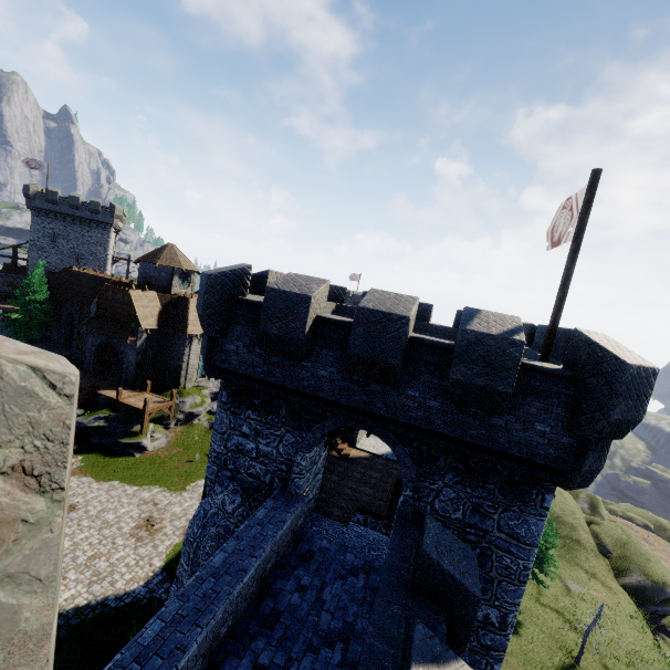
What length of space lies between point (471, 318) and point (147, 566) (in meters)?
22.0

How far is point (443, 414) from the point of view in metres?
8.78

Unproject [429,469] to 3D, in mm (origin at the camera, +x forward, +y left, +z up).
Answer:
(9281, -2479, -3532)

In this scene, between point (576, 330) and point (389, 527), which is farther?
point (389, 527)

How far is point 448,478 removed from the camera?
9.32 meters

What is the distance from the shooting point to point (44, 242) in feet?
168

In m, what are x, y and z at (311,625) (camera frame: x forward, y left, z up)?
(7.81, 0.53, -6.44)

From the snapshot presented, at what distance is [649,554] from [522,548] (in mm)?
41741

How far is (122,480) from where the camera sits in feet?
85.3

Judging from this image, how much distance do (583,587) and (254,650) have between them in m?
36.4

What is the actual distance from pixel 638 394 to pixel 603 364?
985mm

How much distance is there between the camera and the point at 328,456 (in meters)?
16.8

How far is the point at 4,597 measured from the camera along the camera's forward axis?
78cm

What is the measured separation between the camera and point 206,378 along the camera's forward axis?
3857 cm

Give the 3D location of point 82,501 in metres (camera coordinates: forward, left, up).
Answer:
(23.11, 16.64, -10.99)

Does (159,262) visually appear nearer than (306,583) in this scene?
No

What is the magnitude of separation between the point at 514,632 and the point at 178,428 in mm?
30162

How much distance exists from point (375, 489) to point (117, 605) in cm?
1425

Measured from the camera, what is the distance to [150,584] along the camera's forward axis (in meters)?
18.6

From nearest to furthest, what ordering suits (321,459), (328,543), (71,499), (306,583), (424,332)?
1. (306,583)
2. (328,543)
3. (321,459)
4. (424,332)
5. (71,499)

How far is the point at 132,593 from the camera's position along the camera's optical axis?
17.9m

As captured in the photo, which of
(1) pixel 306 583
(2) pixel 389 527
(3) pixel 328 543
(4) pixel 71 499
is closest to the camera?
(1) pixel 306 583

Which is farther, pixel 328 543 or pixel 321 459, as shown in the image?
pixel 321 459
